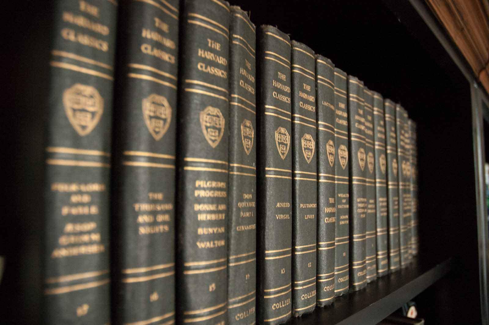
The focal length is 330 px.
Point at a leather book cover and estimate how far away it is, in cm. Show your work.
Pixel: (304, 179)
Edge pixels: (302, 44), (304, 312)
Size in the image = √((304 - 302)² + (312 - 44)²) = 268 px
Real size ≈ 20.3 cm
Depth = focal length · real size / size in the image = 330 · 20.3 / 268 = 25.0 cm
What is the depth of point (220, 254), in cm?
18.6
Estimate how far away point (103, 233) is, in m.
0.15
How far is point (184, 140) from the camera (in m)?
0.18
